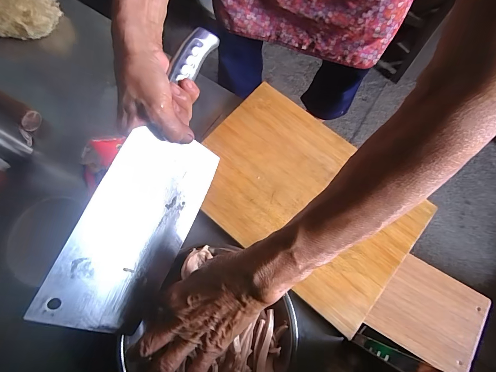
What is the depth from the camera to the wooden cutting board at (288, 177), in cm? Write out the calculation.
Edge pixels: (205, 138), (393, 274)
Physical size across the view ~ 33.9 cm
Apparent size = sqrt((393 - 205)**2 + (274 - 138)**2) = 232 px
Focal length ~ 290 px
Distance from the camera = focal length * physical size / apparent size = 290 * 33.9 / 232 = 42.4 cm
